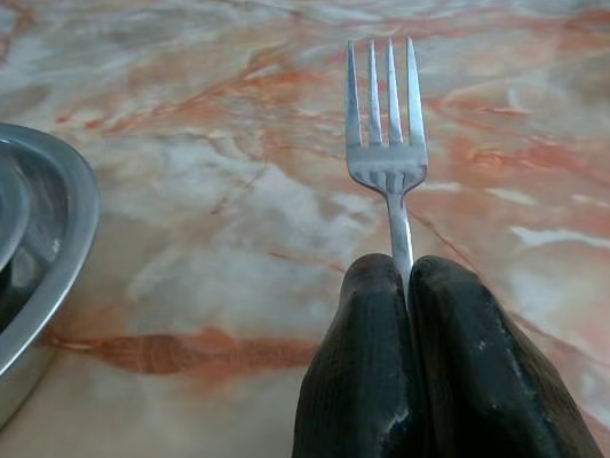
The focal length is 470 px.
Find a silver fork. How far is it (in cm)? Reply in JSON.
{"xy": [391, 170], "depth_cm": 13.0}
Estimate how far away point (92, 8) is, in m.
0.41
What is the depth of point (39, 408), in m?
0.13
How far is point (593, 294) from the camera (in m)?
0.16
